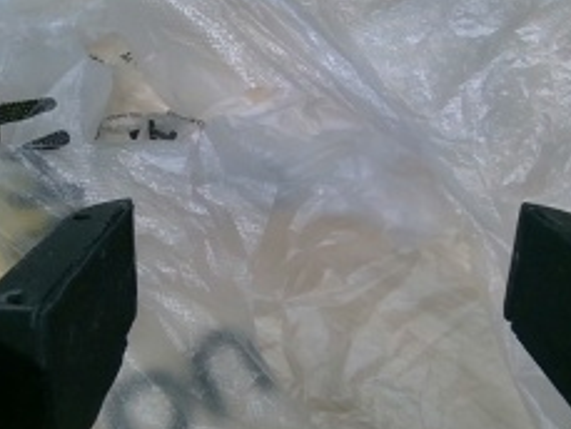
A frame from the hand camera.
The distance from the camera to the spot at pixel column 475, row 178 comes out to 8.3 inches.
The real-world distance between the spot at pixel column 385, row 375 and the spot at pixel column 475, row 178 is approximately 3.3 inches.
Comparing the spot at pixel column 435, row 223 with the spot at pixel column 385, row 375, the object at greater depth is the spot at pixel column 435, row 223.
